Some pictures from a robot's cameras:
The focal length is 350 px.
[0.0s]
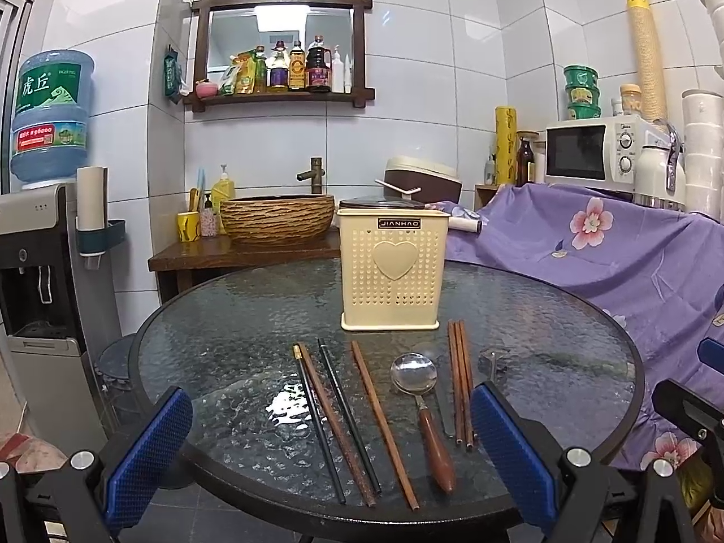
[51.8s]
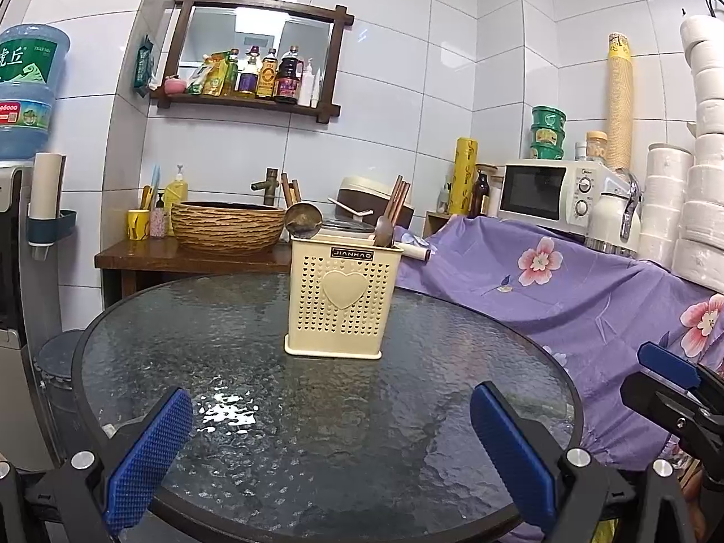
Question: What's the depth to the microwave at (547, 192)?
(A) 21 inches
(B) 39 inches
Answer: (B)

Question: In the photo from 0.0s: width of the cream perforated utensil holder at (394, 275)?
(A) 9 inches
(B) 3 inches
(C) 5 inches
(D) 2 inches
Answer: (C)

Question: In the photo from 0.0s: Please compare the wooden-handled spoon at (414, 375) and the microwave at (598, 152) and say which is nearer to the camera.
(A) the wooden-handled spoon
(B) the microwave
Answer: (A)

